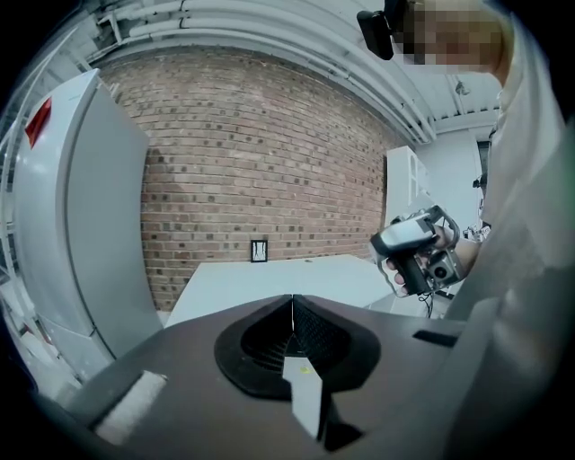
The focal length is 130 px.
Prompt: Could you estimate how far the spot at pixel (319,202) is from the camera? (in millimeters)
Response: About 1060 mm.

Prompt: How far is the brick wall @ (252,172) beyond the spot at pixel (269,290) as seen from the camera? (in millimeters)
Response: About 265 mm.

Prompt: Range to the spot at pixel (349,322)? (in millimeters)
Response: About 61 mm.

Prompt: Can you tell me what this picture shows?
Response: It is a fisheye view of a room with a brick wall, a white table and a tall pale cabinet or fridge, with a person on the right holding a handheld device and part of a gripper in the foreground.

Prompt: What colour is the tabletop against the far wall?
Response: The tabletop is white.

Prompt: How far from the camera would you say the spot at pixel (307,186) is? (in millimeters)
Response: About 1001 mm.

